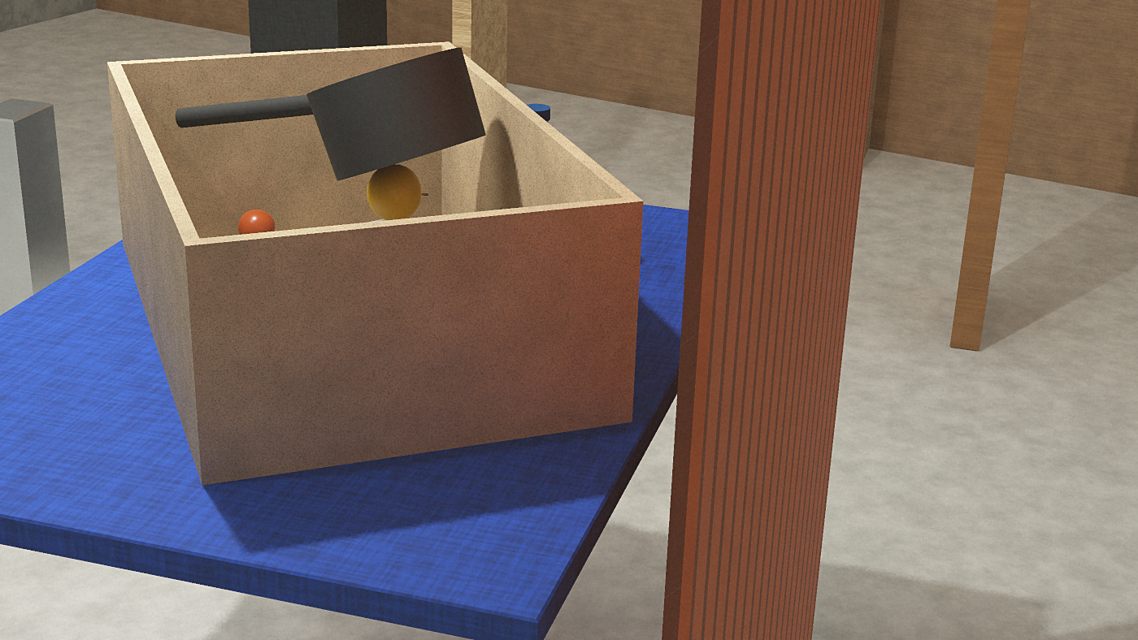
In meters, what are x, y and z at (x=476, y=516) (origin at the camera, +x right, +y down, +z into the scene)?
(-0.077, 0.165, 1.338)

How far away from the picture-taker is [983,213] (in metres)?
3.276

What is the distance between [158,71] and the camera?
5.933ft

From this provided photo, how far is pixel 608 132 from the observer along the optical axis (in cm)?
477.6

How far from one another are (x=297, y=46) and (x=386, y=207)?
155.5cm

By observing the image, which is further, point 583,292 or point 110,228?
point 110,228

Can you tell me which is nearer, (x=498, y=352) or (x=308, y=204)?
(x=498, y=352)

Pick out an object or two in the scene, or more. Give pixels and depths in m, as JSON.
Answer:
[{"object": "pot", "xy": [374, 113], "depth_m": 1.607}]

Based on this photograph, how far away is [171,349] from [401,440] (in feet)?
0.800

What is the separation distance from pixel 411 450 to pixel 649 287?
470 mm

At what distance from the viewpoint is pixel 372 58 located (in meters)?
1.891

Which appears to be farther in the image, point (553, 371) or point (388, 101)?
point (388, 101)

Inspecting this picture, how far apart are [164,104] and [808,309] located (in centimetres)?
77.1

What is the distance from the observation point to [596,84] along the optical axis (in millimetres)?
5093

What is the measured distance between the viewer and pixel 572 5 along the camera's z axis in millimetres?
5038

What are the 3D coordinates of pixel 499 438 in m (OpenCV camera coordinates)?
(-0.063, 0.109, 1.461)

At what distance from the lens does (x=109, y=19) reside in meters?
5.907

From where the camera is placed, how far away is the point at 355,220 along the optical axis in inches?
77.27
